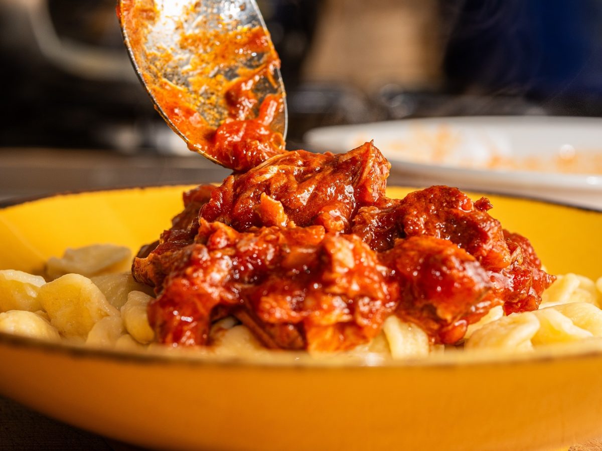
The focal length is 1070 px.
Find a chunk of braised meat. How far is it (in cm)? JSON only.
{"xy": [275, 287], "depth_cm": 27.1}
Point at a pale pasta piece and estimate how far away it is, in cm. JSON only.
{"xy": [90, 261], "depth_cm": 36.7}
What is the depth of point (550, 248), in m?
0.403
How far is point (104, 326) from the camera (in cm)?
30.3
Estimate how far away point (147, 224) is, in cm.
41.1
